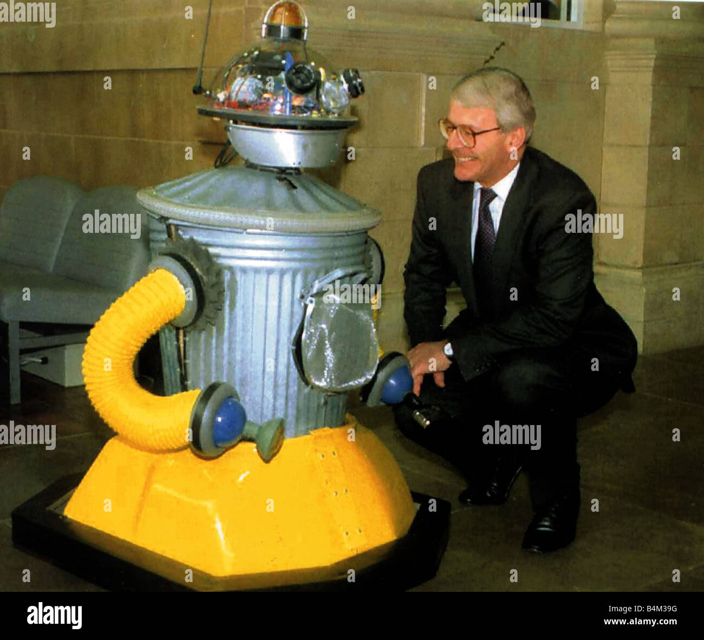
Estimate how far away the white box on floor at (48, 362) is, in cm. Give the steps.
Endpoints: (20, 365), (81, 365)
True size ≈ 30.7 cm
Size in the image = 81 - 20 = 61 px
Focal length ≈ 1150 px
Distance from the camera = focal length * true size / size in the image = 1150 * 30.7 / 61 = 578.8 cm
